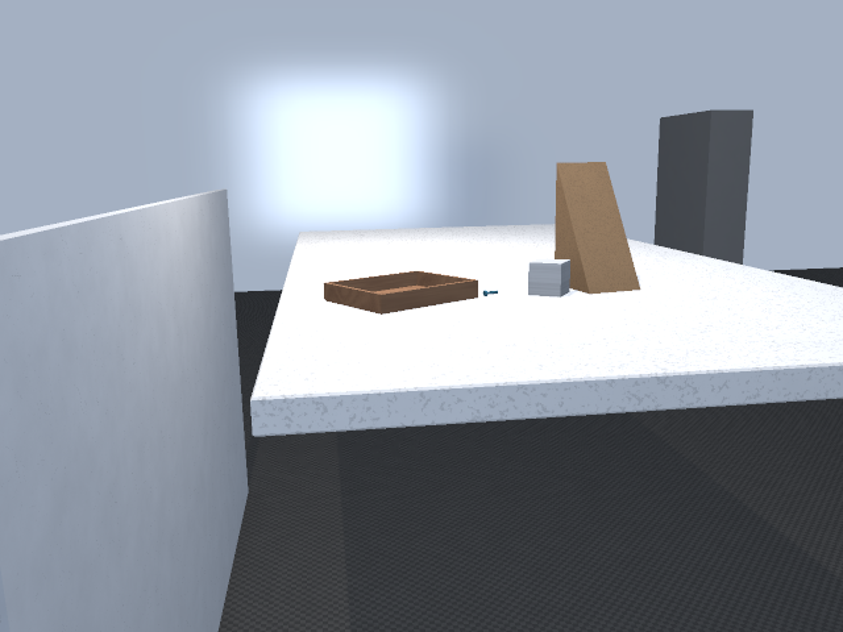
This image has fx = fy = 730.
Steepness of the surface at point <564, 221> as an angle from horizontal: 89°
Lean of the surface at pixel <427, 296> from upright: 0°
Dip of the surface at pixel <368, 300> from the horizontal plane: 90°
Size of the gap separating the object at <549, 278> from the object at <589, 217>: 1.4 centimetres
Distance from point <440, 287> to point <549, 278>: 13.9 centimetres
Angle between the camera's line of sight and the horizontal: 12°
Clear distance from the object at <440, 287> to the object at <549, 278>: 6.4 centimetres
